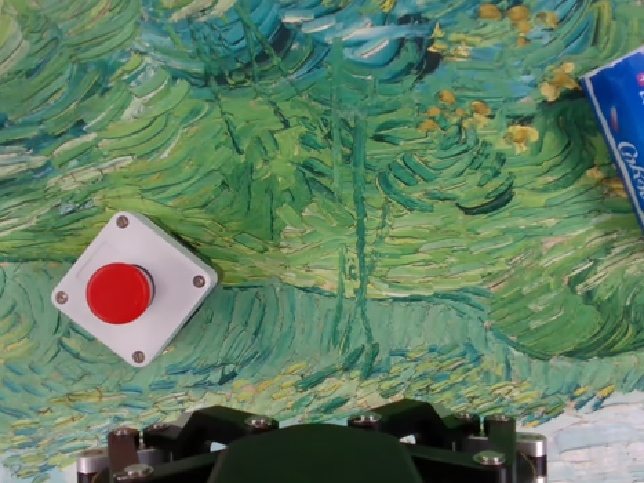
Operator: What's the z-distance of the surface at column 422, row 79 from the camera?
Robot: 44.9 cm.
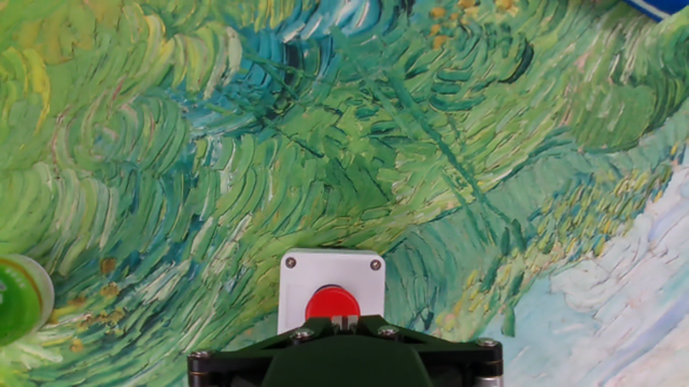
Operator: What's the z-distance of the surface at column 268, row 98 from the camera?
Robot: 39.6 cm.
